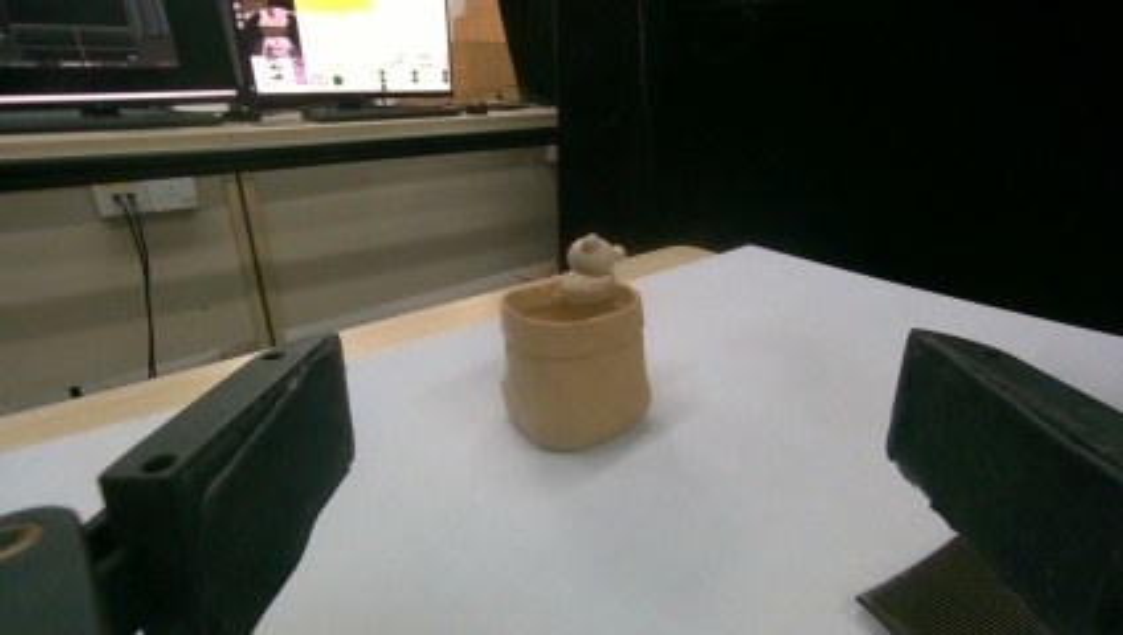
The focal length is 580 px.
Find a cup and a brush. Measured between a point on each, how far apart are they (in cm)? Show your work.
Cup: at (576, 363), depth ≈ 28.6 cm
Brush: at (925, 601), depth ≈ 21.6 cm
Gap in the image plane ≈ 15.6 cm
Depth gap = 28.6 − 21.6 = 7.0 cm
Straight-line distance = √(gap in the image plane² + depth gap²) = √(15.6² + 7.0²) = 17.1 cm
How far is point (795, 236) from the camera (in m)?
1.046
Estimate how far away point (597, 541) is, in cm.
25.1
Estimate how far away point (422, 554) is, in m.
0.242
